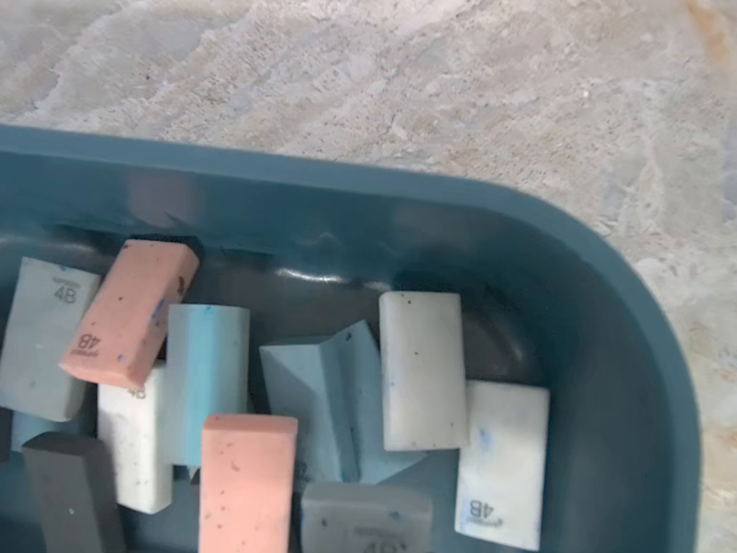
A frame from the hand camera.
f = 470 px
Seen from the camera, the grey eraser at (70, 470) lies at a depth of 0.140 meters.
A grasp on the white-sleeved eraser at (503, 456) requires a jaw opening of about 0.025 meters.
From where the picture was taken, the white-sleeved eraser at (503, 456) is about 0.140 meters away.
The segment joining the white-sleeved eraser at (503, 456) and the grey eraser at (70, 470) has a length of 0.129 meters.
